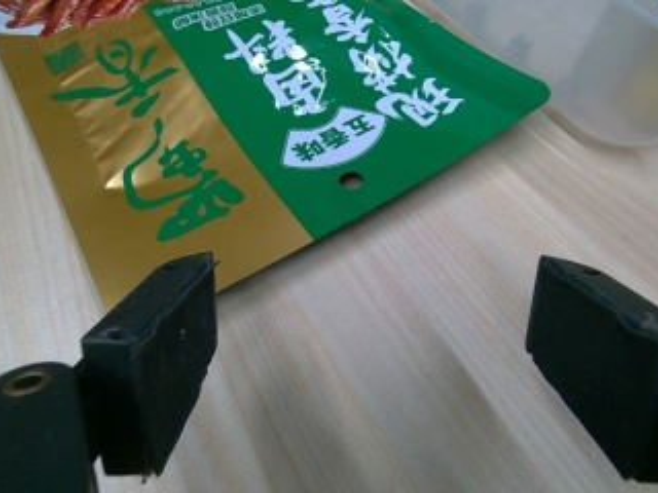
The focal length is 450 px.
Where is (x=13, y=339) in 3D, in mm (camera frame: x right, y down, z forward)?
(-89, 26, 125)

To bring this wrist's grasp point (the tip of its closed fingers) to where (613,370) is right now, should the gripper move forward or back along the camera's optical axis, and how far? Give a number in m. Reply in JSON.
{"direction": "back", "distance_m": 0.041}

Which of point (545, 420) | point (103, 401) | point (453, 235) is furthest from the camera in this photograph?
point (453, 235)

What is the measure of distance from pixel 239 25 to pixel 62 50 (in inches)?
2.86

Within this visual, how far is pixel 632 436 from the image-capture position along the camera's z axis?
68 mm

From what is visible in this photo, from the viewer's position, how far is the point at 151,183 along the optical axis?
0.493 feet

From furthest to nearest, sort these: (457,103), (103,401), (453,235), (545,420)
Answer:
1. (457,103)
2. (453,235)
3. (545,420)
4. (103,401)

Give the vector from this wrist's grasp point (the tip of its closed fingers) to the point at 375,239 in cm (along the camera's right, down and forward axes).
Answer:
(0.6, -0.9, 3.0)

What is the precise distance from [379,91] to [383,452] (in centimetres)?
12.5

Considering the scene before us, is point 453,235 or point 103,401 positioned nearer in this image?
point 103,401

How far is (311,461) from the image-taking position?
11.0 cm

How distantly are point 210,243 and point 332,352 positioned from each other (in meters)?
0.05

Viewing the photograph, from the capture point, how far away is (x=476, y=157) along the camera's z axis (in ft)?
0.53

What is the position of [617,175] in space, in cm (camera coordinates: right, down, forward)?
(10.2, -2.5, 15.8)

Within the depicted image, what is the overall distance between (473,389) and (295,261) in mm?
63

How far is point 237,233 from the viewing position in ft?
0.46

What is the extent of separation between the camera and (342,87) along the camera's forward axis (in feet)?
0.56

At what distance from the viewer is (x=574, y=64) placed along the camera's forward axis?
0.486 ft

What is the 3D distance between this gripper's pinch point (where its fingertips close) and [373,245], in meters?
0.03

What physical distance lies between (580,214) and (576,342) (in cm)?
8.4

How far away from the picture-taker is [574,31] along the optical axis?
0.14m

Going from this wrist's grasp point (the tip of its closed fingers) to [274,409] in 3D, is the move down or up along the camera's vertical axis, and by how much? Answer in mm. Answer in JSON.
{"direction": "down", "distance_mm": 36}

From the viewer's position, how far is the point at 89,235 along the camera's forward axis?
0.14 metres

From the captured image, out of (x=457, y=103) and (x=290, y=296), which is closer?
(x=290, y=296)

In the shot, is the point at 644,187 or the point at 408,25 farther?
the point at 408,25

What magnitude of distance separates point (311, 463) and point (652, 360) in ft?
0.26

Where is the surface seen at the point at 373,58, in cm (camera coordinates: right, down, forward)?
(1.7, -7.4, 17.6)
